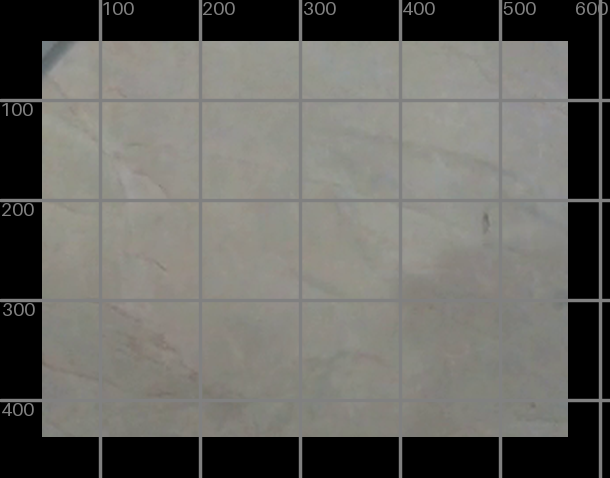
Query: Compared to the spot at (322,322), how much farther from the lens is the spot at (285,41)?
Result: 10.4 cm
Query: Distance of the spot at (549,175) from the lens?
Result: 30.4 cm
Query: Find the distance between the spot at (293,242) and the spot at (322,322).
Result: 3.8 cm
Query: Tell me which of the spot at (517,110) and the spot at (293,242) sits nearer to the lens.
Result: The spot at (293,242)
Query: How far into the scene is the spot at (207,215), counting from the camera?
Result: 28.7 cm
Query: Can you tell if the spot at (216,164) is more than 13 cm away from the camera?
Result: Yes
